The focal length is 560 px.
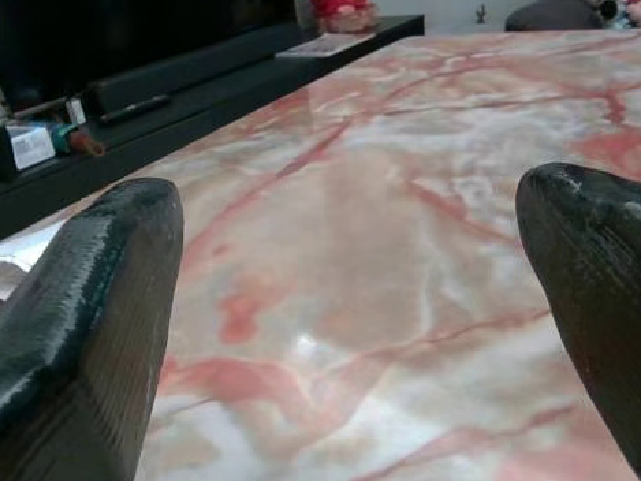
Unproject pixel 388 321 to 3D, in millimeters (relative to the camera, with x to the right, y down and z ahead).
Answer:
(32, 39, 267)

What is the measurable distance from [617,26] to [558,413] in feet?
5.784

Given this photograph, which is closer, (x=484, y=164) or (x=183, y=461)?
(x=183, y=461)

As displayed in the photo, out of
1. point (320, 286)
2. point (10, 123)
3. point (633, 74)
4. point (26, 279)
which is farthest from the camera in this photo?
point (10, 123)

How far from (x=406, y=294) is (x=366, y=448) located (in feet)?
0.314

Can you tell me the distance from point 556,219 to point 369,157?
36.9 cm

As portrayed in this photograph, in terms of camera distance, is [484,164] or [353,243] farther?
[484,164]

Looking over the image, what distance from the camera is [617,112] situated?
0.462m

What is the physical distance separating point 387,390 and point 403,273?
0.275 feet

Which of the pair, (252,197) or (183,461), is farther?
(252,197)

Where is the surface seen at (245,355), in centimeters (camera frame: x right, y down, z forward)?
(-3.6, 5.4, 25.9)

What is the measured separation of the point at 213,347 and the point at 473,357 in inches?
4.73

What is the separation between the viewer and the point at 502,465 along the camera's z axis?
19.4 centimetres

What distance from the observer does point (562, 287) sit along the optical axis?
0.087m

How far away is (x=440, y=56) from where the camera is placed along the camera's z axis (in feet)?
2.365

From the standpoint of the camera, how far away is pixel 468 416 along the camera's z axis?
0.214 m

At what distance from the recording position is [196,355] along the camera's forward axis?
0.865ft

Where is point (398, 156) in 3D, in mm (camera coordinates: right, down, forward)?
(61, -67, 443)

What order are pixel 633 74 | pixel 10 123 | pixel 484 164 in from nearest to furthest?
1. pixel 484 164
2. pixel 633 74
3. pixel 10 123

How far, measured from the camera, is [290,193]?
41.3cm

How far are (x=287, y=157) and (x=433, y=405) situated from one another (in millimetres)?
300

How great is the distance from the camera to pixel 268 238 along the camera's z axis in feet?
1.166

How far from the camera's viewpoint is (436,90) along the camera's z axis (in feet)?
1.926
